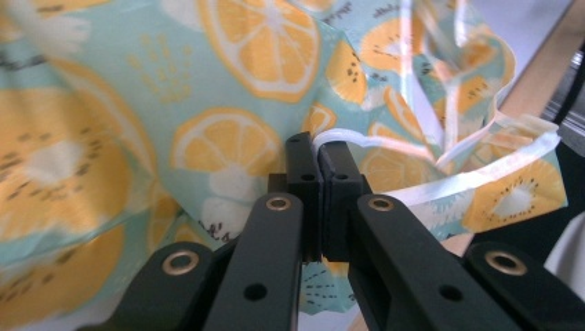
**Where along the depth axis is the point at (311, 202), counting from the camera (millimeters)?**
86

**Where along the depth axis is the point at (534, 26), counting from the camera (millimeters)?**
289

**Where along the depth axis is the point at (567, 243), counting from the camera (millimeters)?**
276

**Where along the depth axis is the point at (538, 51), counting from the camera (millimeters)?**
272

**Where along the depth axis is the point at (509, 312), counting from the camera (millimeters)?**
51

